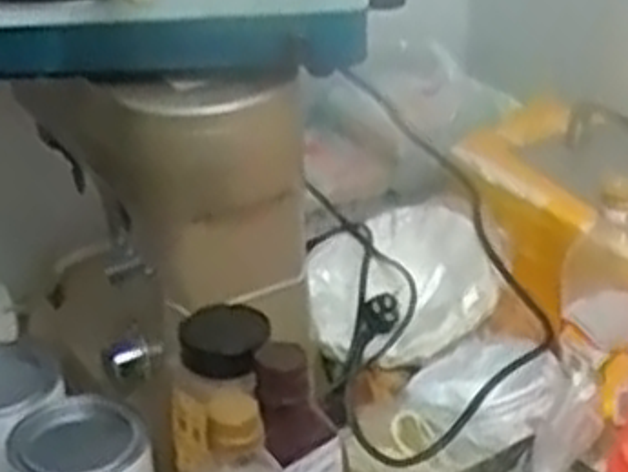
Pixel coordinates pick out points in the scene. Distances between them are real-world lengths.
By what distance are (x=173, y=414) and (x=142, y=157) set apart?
18.1cm

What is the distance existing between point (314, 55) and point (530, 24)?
0.487m

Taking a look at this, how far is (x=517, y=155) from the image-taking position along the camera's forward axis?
3.766ft

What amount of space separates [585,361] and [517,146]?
273mm

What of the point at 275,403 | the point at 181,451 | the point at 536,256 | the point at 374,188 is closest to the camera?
the point at 275,403

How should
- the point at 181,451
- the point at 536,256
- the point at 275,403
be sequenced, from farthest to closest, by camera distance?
1. the point at 536,256
2. the point at 181,451
3. the point at 275,403

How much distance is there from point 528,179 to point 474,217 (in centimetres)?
5.8

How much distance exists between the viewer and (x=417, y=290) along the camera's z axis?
1.080 m

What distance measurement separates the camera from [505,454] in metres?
0.899

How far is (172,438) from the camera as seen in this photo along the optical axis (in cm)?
89.4

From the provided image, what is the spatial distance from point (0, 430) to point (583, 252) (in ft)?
1.497

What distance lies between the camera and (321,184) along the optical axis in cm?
124.3

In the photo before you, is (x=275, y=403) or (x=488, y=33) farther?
(x=488, y=33)

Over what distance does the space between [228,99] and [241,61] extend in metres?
0.028

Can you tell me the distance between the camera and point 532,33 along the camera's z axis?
1.310 metres

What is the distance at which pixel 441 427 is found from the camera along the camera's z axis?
0.949m

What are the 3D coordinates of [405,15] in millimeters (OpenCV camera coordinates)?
(94, -227, 1324)

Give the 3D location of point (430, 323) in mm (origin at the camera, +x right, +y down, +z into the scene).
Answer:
(95, 71, 1033)

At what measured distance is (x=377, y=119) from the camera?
1.300 meters

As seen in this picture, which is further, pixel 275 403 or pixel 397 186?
pixel 397 186

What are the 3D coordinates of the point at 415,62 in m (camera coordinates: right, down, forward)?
(0.106, -0.179, 1.332)

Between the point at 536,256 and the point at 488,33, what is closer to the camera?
the point at 536,256

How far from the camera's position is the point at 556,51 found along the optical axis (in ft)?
4.261
